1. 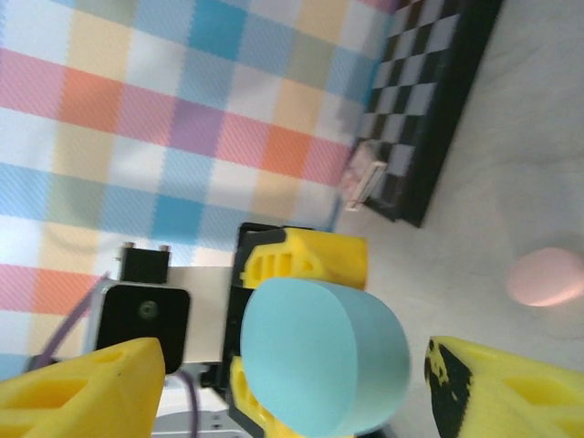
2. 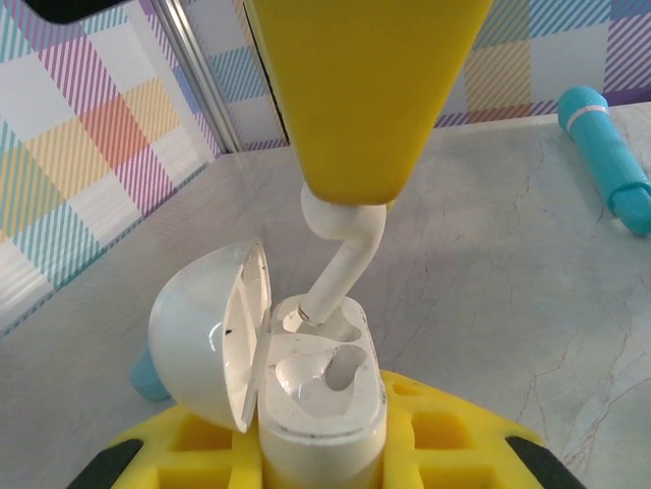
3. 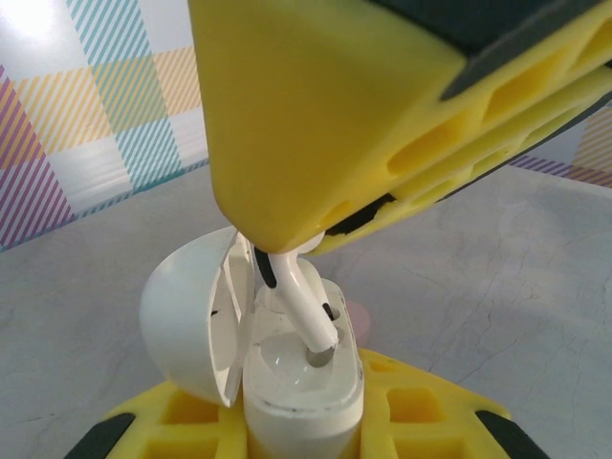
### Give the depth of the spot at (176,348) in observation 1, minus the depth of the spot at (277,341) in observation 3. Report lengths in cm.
10.3 centimeters

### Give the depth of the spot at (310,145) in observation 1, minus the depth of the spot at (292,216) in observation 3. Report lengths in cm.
66.6 centimeters

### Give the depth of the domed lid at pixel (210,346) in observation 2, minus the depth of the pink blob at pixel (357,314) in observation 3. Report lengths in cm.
-26.1 centimeters

